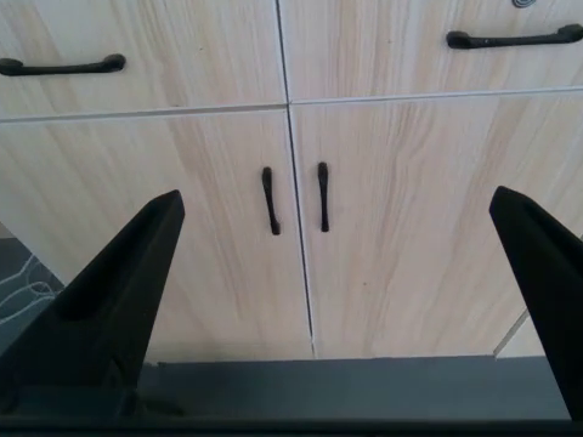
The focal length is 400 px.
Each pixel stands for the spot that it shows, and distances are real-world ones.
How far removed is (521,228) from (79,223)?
2.192 ft

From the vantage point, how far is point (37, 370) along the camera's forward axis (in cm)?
6.5

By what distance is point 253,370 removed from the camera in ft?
3.487

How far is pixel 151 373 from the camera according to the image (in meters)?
1.104

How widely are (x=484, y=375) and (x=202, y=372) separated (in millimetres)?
734

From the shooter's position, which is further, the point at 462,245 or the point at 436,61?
the point at 462,245

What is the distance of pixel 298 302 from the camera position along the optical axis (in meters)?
0.876

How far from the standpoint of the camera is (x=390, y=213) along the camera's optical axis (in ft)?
2.039

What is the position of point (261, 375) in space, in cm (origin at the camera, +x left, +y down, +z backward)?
(7.5, 41.7, -105.2)

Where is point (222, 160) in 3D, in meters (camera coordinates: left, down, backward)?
(0.089, -0.075, -0.530)

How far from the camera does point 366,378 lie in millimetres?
1009

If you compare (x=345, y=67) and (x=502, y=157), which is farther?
(x=502, y=157)

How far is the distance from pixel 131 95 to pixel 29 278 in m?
1.175

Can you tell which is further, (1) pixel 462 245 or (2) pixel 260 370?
(2) pixel 260 370

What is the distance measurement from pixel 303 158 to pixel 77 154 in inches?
11.43

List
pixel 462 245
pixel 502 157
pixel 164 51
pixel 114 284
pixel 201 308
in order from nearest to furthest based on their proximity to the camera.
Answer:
pixel 114 284, pixel 164 51, pixel 502 157, pixel 462 245, pixel 201 308

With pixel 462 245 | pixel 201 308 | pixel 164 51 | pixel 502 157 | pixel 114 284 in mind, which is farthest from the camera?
pixel 201 308

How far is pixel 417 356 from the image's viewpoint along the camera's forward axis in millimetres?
1065

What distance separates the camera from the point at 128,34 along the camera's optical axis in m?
0.395

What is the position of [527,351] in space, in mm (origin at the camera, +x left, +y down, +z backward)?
(-596, 336, -963)

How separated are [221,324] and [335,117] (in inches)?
25.63

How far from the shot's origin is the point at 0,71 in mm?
416

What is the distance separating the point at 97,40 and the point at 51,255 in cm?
46.1
